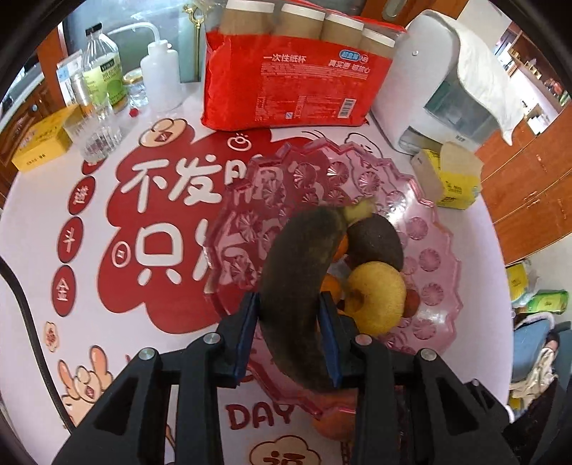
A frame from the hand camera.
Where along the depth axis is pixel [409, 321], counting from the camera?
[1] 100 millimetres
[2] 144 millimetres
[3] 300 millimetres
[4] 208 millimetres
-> 4
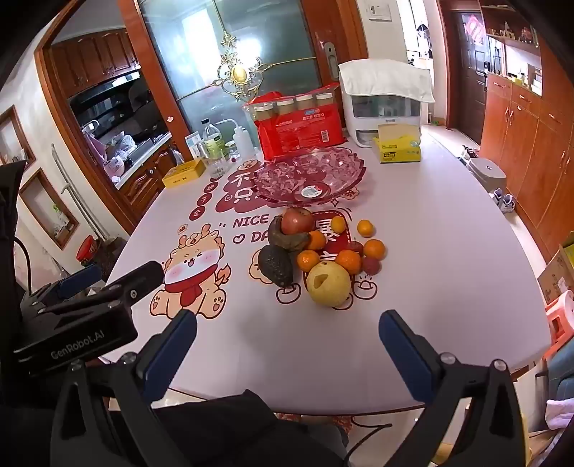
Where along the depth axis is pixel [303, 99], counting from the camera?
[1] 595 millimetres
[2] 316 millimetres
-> 1
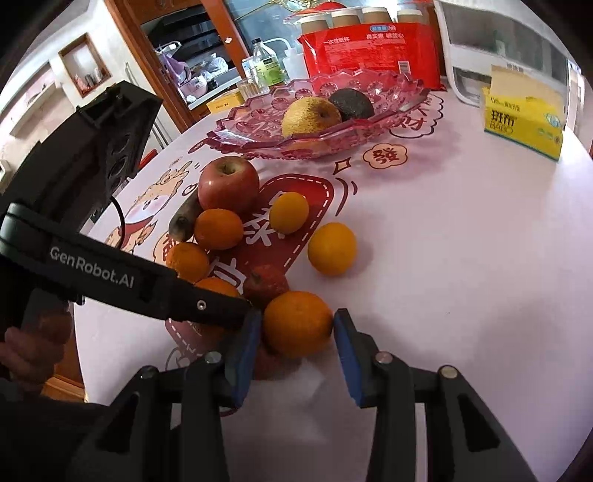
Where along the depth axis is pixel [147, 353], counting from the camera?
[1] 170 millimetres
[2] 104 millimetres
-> 1
